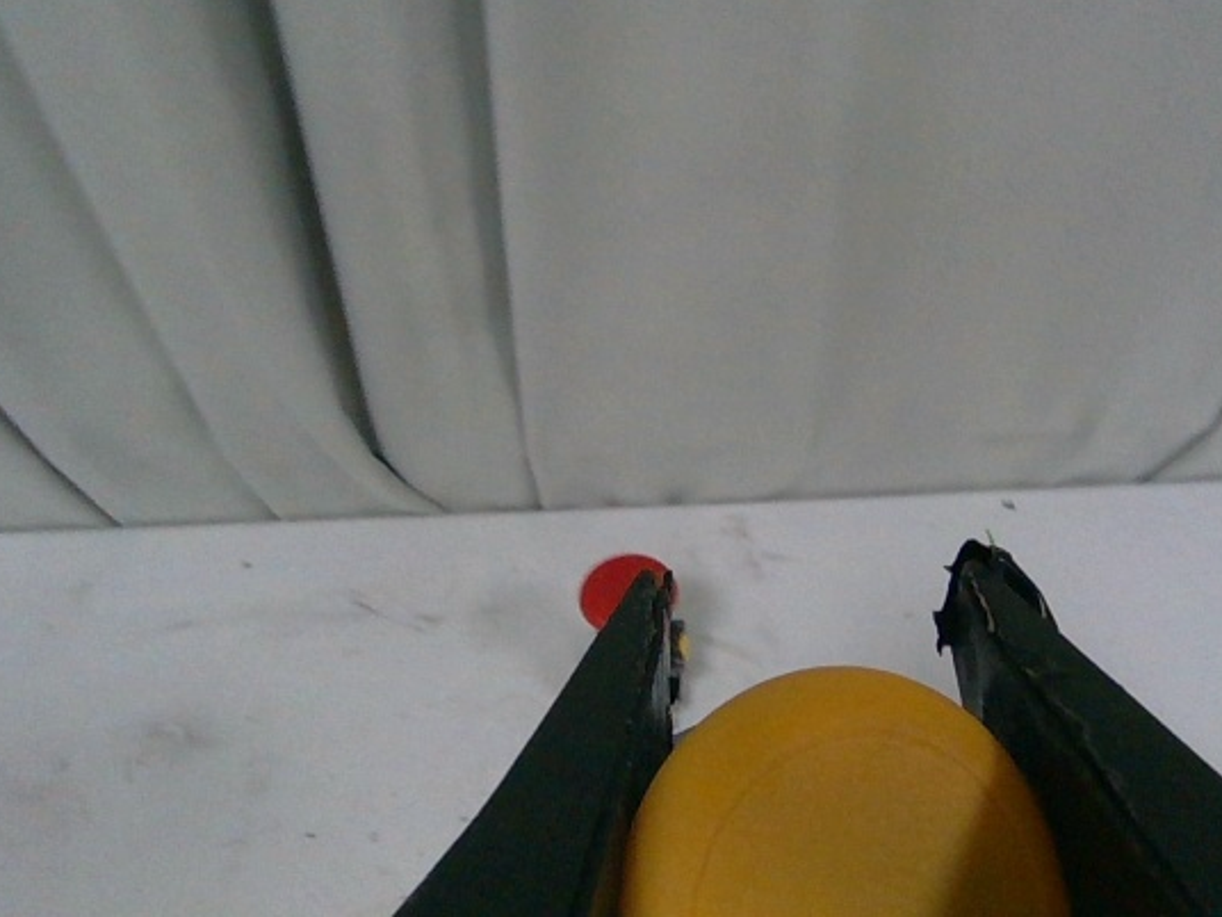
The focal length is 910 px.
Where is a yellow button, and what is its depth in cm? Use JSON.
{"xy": [837, 790], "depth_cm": 7.0}
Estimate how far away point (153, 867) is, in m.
0.34
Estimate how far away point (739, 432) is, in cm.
44.0
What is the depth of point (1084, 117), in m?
0.33
